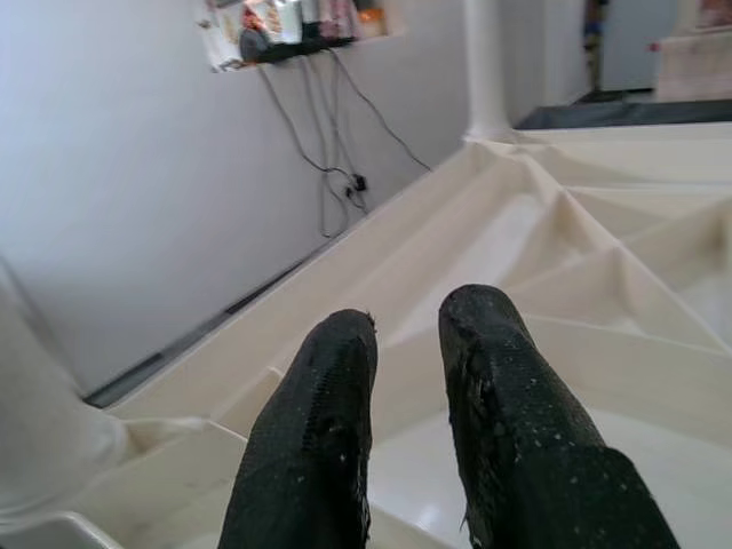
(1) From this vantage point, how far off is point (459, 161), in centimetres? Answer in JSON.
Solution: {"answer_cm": 47}
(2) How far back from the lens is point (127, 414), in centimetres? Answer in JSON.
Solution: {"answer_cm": 21}
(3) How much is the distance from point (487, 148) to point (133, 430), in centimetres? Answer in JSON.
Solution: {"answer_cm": 42}
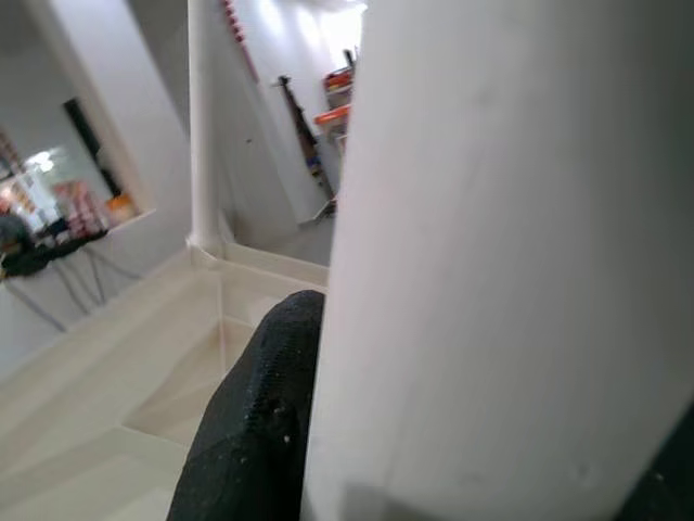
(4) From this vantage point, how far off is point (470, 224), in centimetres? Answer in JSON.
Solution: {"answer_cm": 6}
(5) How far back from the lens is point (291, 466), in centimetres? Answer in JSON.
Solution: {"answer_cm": 7}
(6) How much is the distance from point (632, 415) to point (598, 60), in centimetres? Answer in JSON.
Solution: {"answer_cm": 5}
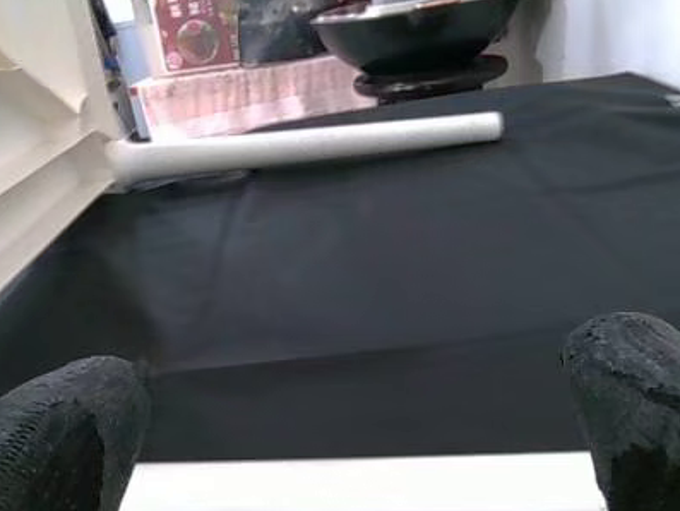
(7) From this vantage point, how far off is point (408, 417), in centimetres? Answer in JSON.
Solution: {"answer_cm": 29}
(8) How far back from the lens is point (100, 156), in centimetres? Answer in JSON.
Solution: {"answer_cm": 64}
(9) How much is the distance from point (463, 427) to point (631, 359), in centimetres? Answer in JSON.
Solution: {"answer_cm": 21}
